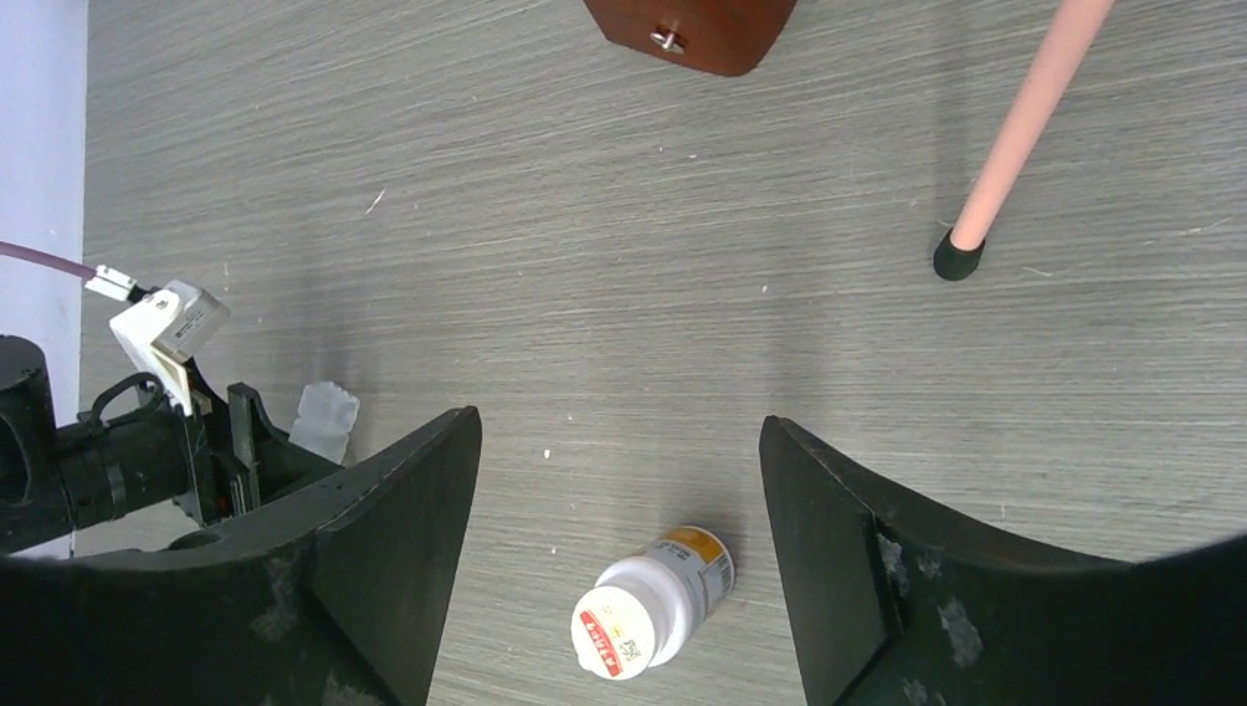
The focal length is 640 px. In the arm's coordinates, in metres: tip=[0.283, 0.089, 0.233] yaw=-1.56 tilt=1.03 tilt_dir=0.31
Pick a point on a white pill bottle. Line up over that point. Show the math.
White pill bottle: at (663, 587)
Going straight down, the gripper lands at: (801, 415)
Offset right in the image ≈ -0.045 m
Offset up in the image ≈ -0.076 m
Image right, in the arm's axes = (cos(yaw), sin(yaw)) = (cos(-1.56), sin(-1.56)) = (0.011, -1.000)
Image up, in the arm's axes = (-sin(yaw), cos(yaw)) = (1.000, 0.011)
Move = offset right · image right + offset up · image up = -0.045 · (0.011, -1.000) + (-0.076) · (1.000, 0.011) = (-0.076, 0.044) m
New position = tip + move = (0.283, 0.089) + (-0.076, 0.044) = (0.207, 0.133) m
Length of the move = √((-0.076)² + 0.044²) = 0.088 m
Already lined up (within 0.02 m)? 0.088 ≥ 0.02, so no
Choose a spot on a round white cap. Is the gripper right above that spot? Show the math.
Round white cap: at (612, 625)
Going straight down, the gripper lands at: (801, 415)
Offset right in the image ≈ -0.061 m
Offset up in the image ≈ -0.089 m
Image right, in the arm's axes = (cos(yaw), sin(yaw)) = (cos(-1.56), sin(-1.56)) = (0.011, -1.000)
Image up, in the arm's axes = (-sin(yaw), cos(yaw)) = (1.000, 0.011)
Move = offset right · image right + offset up · image up = -0.061 · (0.011, -1.000) + (-0.089) · (1.000, 0.011) = (-0.090, 0.060) m
New position = tip + move = (0.283, 0.089) + (-0.090, 0.060) = (0.193, 0.149) m
Length of the move = √((-0.090)² + 0.060²) = 0.108 m
Lined up (within 0.02 m)? 0.108 ≥ 0.02, so no
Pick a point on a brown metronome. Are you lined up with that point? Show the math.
Brown metronome: at (712, 36)
Going straight down, the gripper lands at: (801, 415)
Offset right in the image ≈ -0.031 m
Offset up in the image ≈ 0.197 m
Image right, in the arm's axes = (cos(yaw), sin(yaw)) = (cos(-1.56), sin(-1.56)) = (0.011, -1.000)
Image up, in the arm's axes = (-sin(yaw), cos(yaw)) = (1.000, 0.011)
Move = offset right · image right + offset up · image up = -0.031 · (0.011, -1.000) + 0.197 · (1.000, 0.011) = (0.197, 0.033) m
New position = tip + move = (0.283, 0.089) + (0.197, 0.033) = (0.480, 0.122) m
Length of the move = √(0.197² + 0.033²) = 0.200 m
Lined up (within 0.02 m)? 0.200 ≥ 0.02, so no
